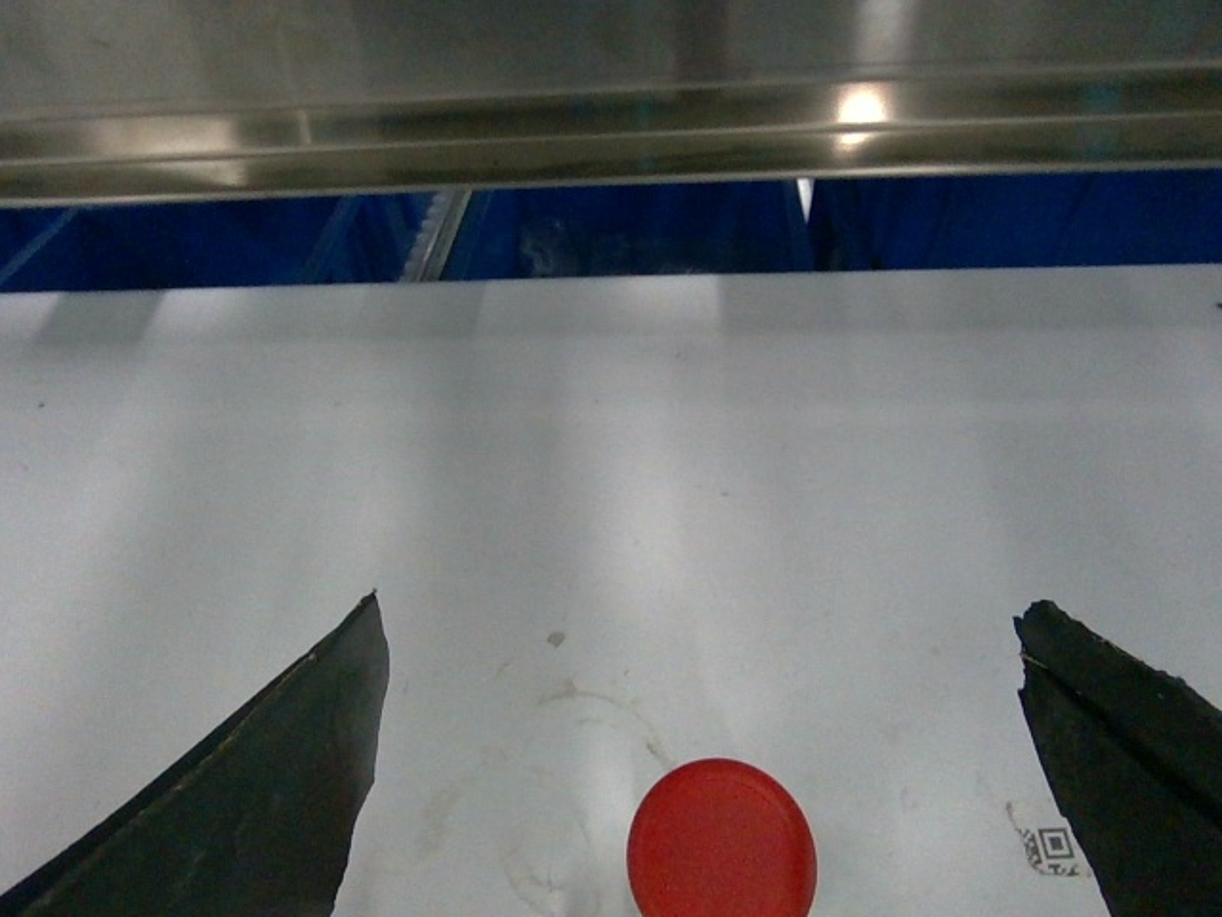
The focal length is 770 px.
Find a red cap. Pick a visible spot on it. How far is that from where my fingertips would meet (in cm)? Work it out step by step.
Where the fingertips would meet: at (695, 649), depth ~ 10.0 cm
Red cap: at (722, 837), depth ~ 15.3 cm
Forward = object depth - fingertip depth = 15.3 - 10.0 = 5.3 cm
Right of the fingertips ~ 1.0 cm
Down from the fingertips ~ 5.0 cm
Distance = sqrt(forward**2 + right**2 + down**2) = sqrt(5.3**2 + 1.0**2 + 5.0**2) = 7.4 cm
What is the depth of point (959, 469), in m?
0.282
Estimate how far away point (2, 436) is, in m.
0.322
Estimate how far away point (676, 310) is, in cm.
33.4
